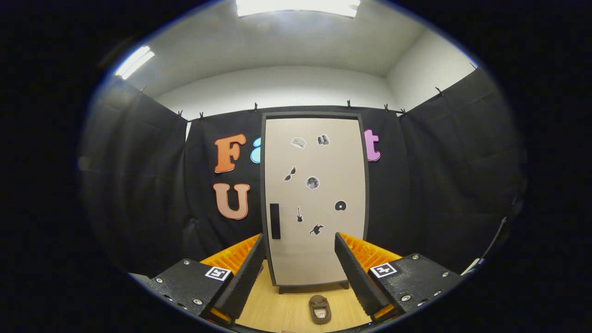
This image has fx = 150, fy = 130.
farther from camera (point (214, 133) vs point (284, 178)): point (214, 133)
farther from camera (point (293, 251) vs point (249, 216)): point (249, 216)
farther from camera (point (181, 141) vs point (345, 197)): point (181, 141)
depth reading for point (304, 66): 1.650 m
